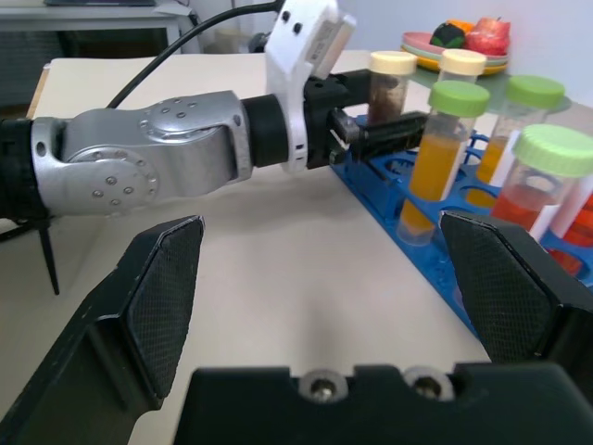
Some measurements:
[request] Depth of point (485, 32) minus depth of point (464, 272), in millimeters?
[reply] ~538 millimetres
[request] How much distance separates the camera from point (254, 308), in millimeters?
[reply] ~217 millimetres
[request] Does the gap between the lens and point (283, 96) exceed 100 millimetres? Reply YES or NO.
[reply] YES
[request] Tell me the distance from the viewpoint to point (339, 96). Answer in millimeters.
[reply] ~237 millimetres
[request] For point (432, 46) and point (276, 183), which is farther from the camera?
[reply] point (432, 46)
[request] Can you measure point (276, 183) to point (283, 96), in millimeters?
[reply] ~113 millimetres
[request] I want to know how far point (464, 272) is from point (339, 96). Answer in millimeters.
[reply] ~174 millimetres
